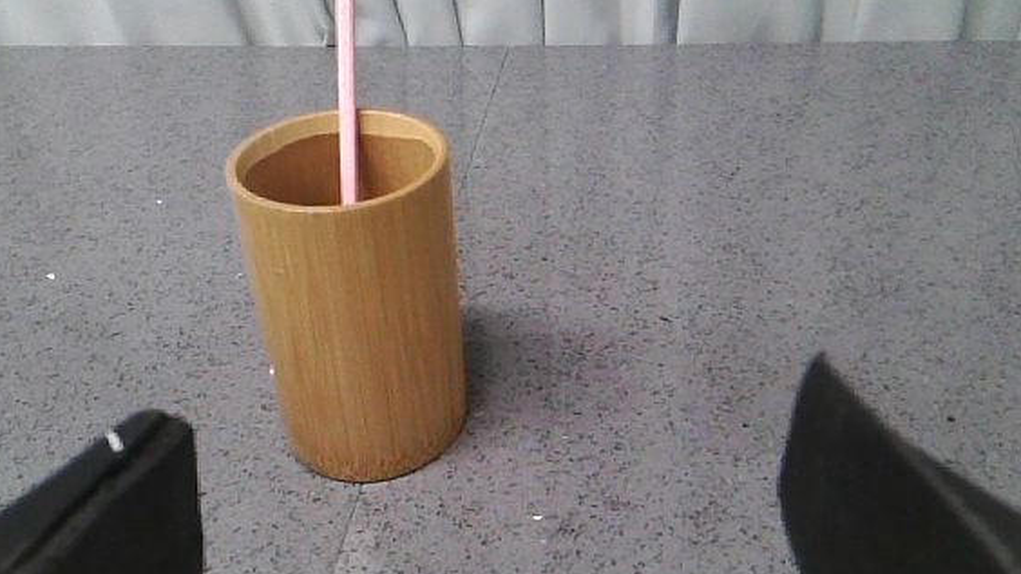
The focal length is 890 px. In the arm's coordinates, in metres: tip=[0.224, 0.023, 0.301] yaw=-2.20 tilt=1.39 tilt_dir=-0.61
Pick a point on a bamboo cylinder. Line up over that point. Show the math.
Bamboo cylinder: at (353, 281)
Spot straight below the gripper: below the picture
Error right in the picture ≈ -0.053 m
Error up in the picture ≈ 0.169 m
Picture right, in the arm's axes = (cos(yaw), sin(yaw)) = (cos(-2.20), sin(-2.20)) = (-0.589, -0.808)
Picture up, in the arm's axes = (-sin(yaw), cos(yaw)) = (0.808, -0.589)
Move = error right × picture right + error up × picture up = -0.053 × (-0.589, -0.808) + 0.169 × (0.808, -0.589) = (0.168, -0.057) m
New position = tip + move = (0.224, 0.023) + (0.168, -0.057) = (0.392, -0.034) m
Length of the move = √(0.168² + (-0.057)²) = 0.177 m
Lined up to begin with (within 0.02 m)? 0.177 ≥ 0.02, so no
